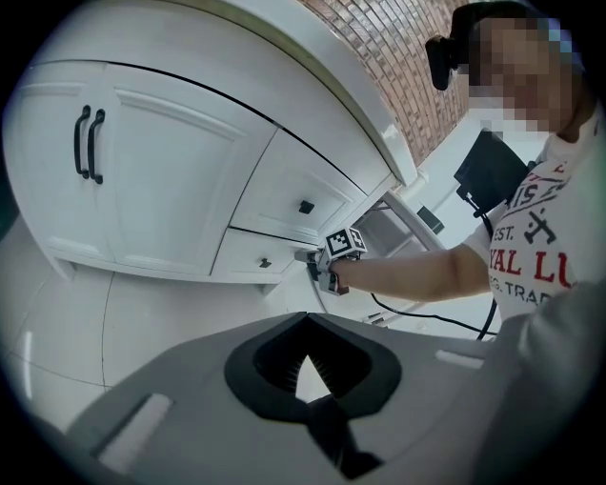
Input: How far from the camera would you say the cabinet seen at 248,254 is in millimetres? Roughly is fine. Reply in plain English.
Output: Approximately 400 millimetres.
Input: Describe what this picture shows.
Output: A fisheye view past a dark gripper shows a person reaching an arm toward white cabinetry, holding a device with a black-and-white marker, with a brick-patterned wall behind.
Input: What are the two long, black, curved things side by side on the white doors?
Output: They are door handles.
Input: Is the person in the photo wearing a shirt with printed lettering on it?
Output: Yes, the person's shirt has lettering printed on it.
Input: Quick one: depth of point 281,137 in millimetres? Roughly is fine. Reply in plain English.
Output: That's 205 millimetres.
